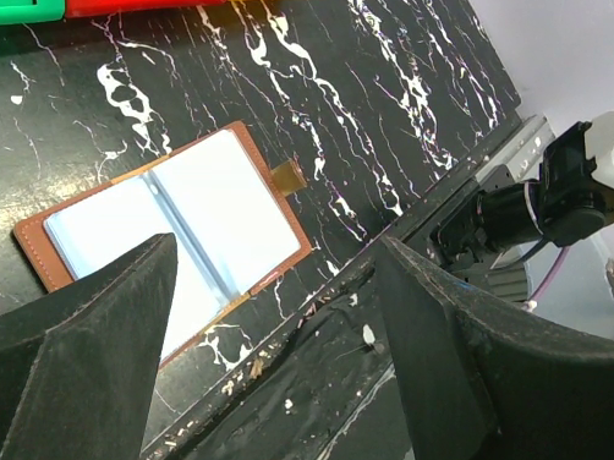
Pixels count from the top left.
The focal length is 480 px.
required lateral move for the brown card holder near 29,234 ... left
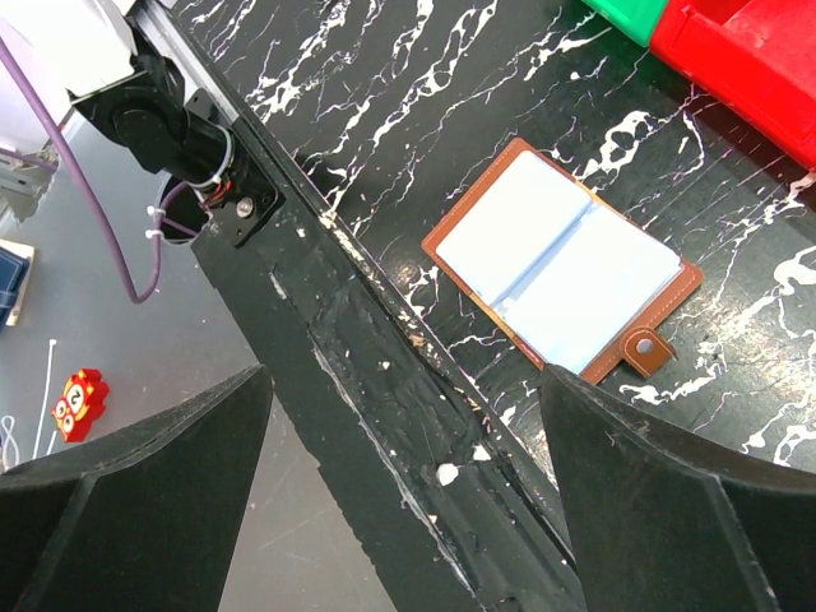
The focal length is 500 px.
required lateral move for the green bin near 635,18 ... right
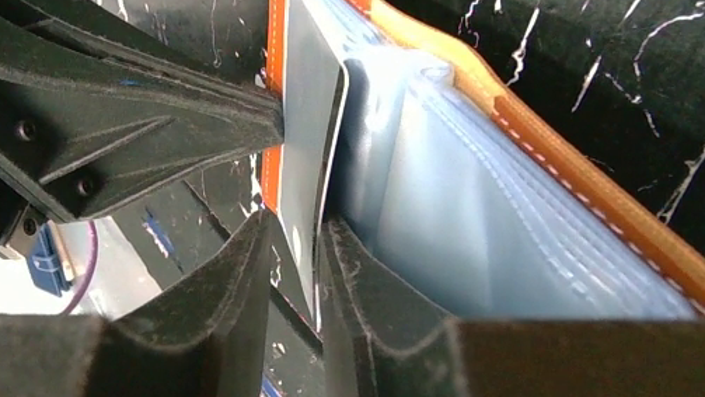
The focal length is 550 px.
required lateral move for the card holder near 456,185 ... right
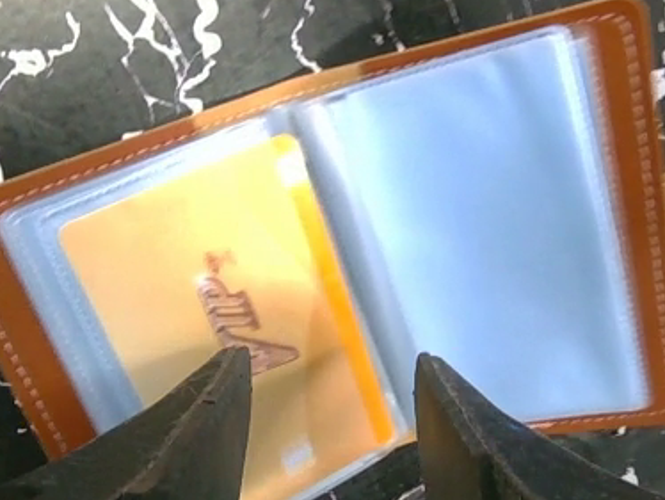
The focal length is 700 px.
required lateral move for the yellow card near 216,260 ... left
